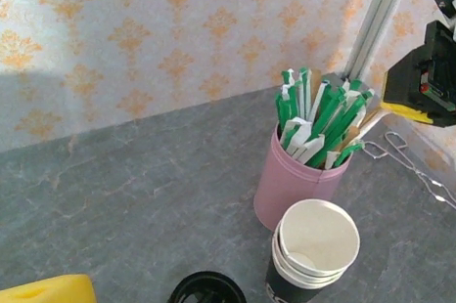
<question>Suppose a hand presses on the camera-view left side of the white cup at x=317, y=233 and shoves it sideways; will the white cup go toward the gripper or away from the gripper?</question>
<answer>away from the gripper</answer>
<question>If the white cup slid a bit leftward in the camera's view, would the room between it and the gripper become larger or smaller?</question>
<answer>smaller</answer>
